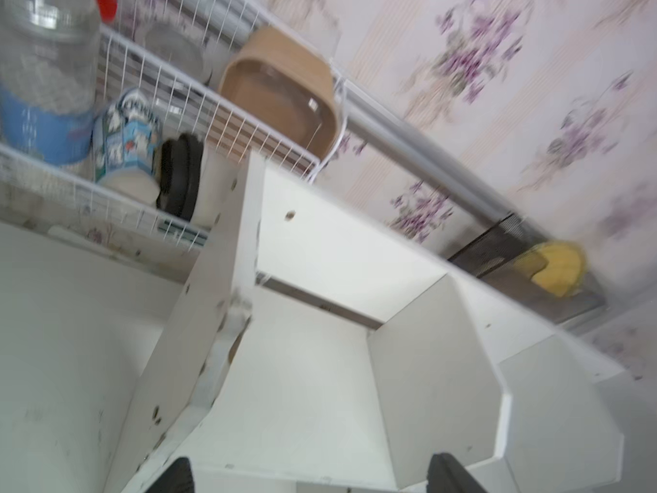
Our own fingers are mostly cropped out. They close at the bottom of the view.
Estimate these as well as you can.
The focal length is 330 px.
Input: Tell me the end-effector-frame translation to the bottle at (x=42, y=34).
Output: left 161 mm / up 126 mm / forward 171 mm
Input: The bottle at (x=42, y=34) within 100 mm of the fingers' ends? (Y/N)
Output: N
